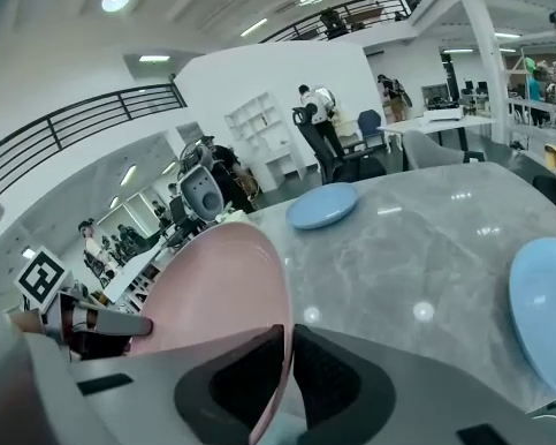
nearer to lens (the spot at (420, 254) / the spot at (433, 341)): The spot at (433, 341)
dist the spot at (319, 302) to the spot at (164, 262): 305.5cm
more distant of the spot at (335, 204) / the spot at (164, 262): The spot at (164, 262)
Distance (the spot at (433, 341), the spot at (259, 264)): 24.8cm
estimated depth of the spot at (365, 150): 118.2cm
